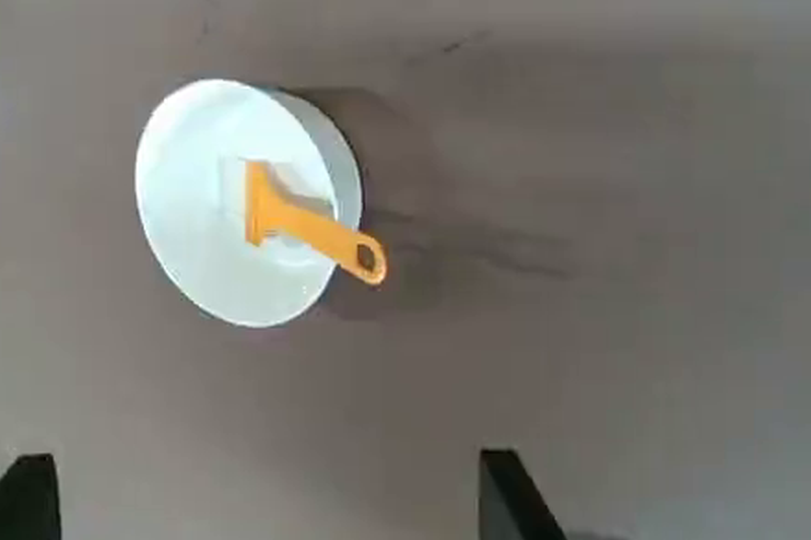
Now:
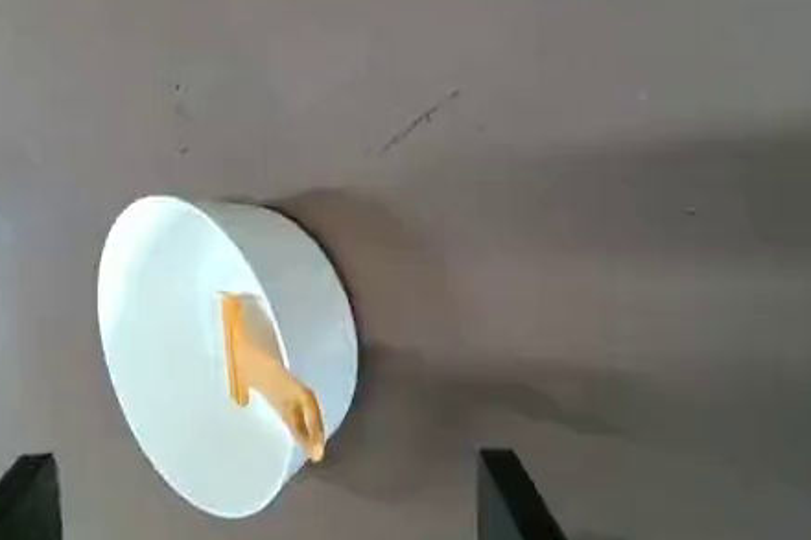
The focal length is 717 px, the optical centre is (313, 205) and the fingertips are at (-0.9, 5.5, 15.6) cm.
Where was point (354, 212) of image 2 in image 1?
[376, 110]
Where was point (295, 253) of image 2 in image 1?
[333, 137]
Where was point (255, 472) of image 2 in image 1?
[272, 295]
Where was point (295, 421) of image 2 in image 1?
[357, 259]
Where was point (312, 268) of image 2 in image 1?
[340, 147]
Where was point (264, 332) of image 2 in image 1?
[287, 192]
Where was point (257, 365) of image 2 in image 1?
[290, 216]
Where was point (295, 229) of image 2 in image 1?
[324, 117]
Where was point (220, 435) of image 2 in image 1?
[237, 266]
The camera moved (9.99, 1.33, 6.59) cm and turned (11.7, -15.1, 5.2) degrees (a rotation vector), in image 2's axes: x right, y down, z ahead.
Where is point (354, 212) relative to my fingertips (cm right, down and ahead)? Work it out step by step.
Match in image 1: (376, 110)
Lens distortion: small
With the camera's turn undone = (376, 110) rotated by (-11.7, 15.1, -5.2) degrees = (572, 242)
Shift in x = 572 - 354 = 218 px
Pixels from centre = 572 - 313 = 259 px
Depth = (focal length * move right - pixels from centre * move ahead) / shift = (717 * 9.99 - 259 * 6.59) / 218 = (7162.83 - 1706.81) / 218 = 5456.02 / 218 = 25.0 cm
Right of the camera = (x - centre x) * depth / focal length = (354 - 313) * 25.0 / 717 = 1.4 cm
Down from the camera = (y - centre y) * depth / focal length = (212 - 205) * 25.0 / 717 = 0.2 cm
Offset = (right, down, depth) - fingertips = (1.4, 0.2, 25.0) - (-0.9, 5.5, 15.6) = (2.3, -5.3, 9.4) cm
Is that point where the fingertips would close? no
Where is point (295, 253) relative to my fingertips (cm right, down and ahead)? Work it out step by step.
Match in image 1: (333, 137)
Lens distortion: small
With the camera's turn undone = (333, 137) rotated by (-11.7, 15.1, -5.2) degrees = (529, 274)
Shift in x = 529 - 295 = 234 px
Pixels from centre = 529 - 313 = 216 px
Depth = (focal length * move right - pixels from centre * move ahead) / shift = (717 * 9.99 - 216 * 6.59) / 234 = (7162.83 - 1423.44) / 234 = 5739.39 / 234 = 24.5 cm
Right of the camera = (x - centre x) * depth / focal length = (295 - 313) * 24.5 / 717 = -0.6 cm
Down from the camera = (y - centre y) * depth / focal length = (253 - 205) * 24.5 / 717 = 1.6 cm
Offset = (right, down, depth) - fingertips = (-0.6, 1.6, 24.5) - (-0.9, 5.5, 15.6) = (0.3, -3.9, 8.9) cm
Is that point where the fingertips would close? no
